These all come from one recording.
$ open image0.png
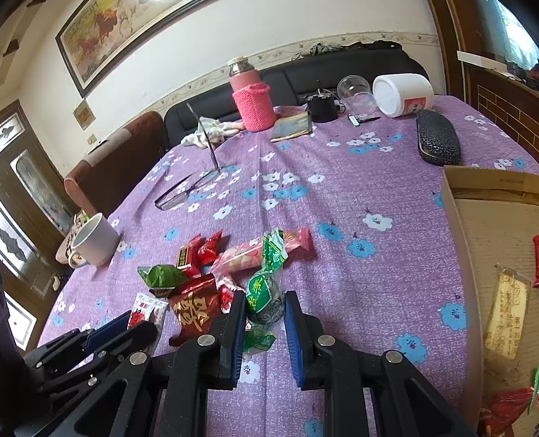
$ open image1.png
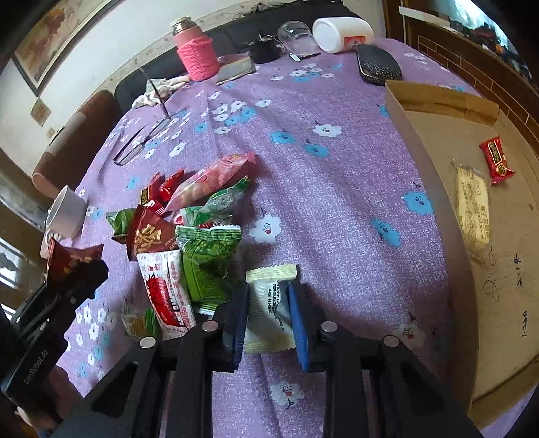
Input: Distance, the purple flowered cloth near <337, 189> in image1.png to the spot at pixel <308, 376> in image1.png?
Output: Approximately 13.2 centimetres.
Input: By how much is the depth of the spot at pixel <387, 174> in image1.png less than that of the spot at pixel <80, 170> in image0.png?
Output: 80.4 centimetres.
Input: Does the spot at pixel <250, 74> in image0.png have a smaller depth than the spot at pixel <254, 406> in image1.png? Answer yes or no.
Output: No.
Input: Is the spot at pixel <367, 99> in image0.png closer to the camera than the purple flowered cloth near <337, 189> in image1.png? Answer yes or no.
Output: No.
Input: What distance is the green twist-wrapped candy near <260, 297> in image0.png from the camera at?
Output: Approximately 10.8 centimetres.
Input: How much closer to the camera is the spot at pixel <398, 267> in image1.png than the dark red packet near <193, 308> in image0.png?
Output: 5.1 centimetres.
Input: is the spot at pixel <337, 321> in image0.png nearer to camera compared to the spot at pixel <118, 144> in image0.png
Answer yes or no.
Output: Yes.
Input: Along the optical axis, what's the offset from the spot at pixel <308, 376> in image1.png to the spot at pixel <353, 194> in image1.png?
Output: Approximately 4.3 centimetres.
